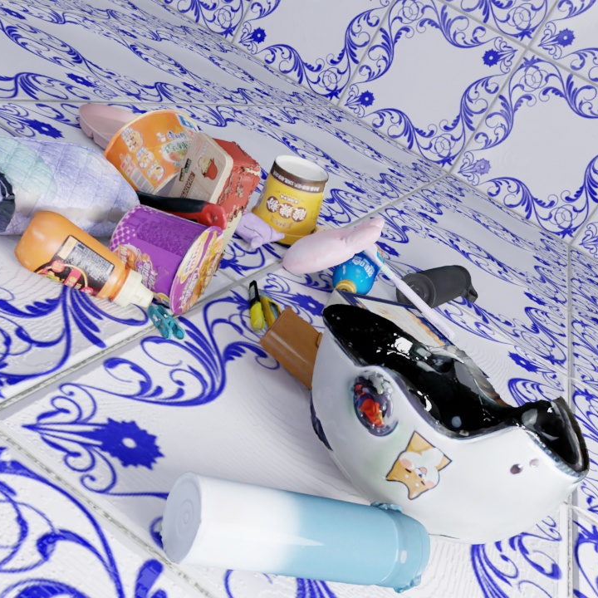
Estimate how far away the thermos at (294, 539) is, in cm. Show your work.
Edges: (164, 515), (429, 558)
Physical size parallel to the image plane: about 20.8 cm
Size in the image = sqrt((429 - 164)^2 + (558 - 515)^2) = 268 px
Focal length: about 760 px
Distance from the camera = focal length * physical size / size in the image = 760 * 20.8 / 268 = 59.0 cm
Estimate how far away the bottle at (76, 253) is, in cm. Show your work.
Edges: (23, 232), (154, 297)
Physical size parallel to the image plane: about 15.4 cm
Size in the image = sqrt((154 - 23)^2 + (297 - 232)^2) = 146 px
Distance from the camera = focal length * physical size / size in the image = 760 * 15.4 / 146 = 80.2 cm
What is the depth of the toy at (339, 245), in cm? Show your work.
Edges: (282, 263), (382, 229)
Physical size parallel to the image plane: about 15.9 cm
Size in the image = sqrt((382 - 282)^2 + (263 - 229)^2) = 106 px
Distance from the camera = focal length * physical size / size in the image = 760 * 15.9 / 106 = 114.0 cm
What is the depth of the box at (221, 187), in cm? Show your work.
Edges: (198, 132), (224, 251)
Physical size parallel to the image plane: about 15.3 cm
Size in the image = sqrt((224 - 198)^2 + (251 - 132)^2) = 122 px
Distance from the camera = focal length * physical size / size in the image = 760 * 15.3 / 122 = 95.3 cm
